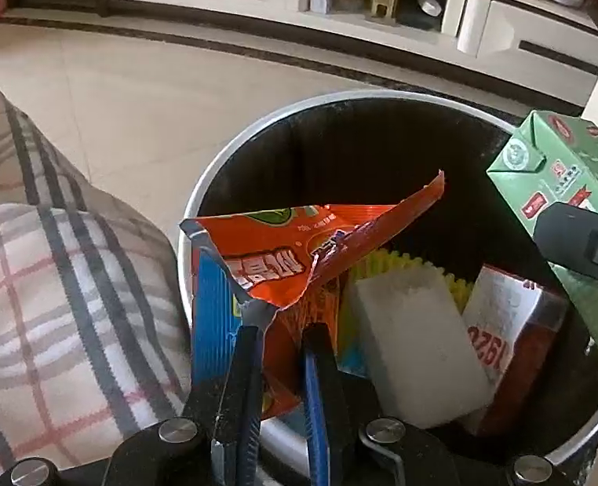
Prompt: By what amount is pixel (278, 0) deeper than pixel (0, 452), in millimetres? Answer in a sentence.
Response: The front-to-back separation from pixel (0, 452) back to pixel (278, 0) is 1028 mm.

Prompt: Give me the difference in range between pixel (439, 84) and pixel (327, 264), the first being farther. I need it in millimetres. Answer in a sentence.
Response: The front-to-back separation from pixel (327, 264) back to pixel (439, 84) is 1072 mm.

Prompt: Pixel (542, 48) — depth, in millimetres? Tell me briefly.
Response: In camera coordinates, pixel (542, 48) has a depth of 1025 mm.

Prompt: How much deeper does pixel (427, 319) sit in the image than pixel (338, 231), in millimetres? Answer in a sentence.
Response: Along the viewing axis, pixel (427, 319) lies beyond pixel (338, 231) by 100 mm.

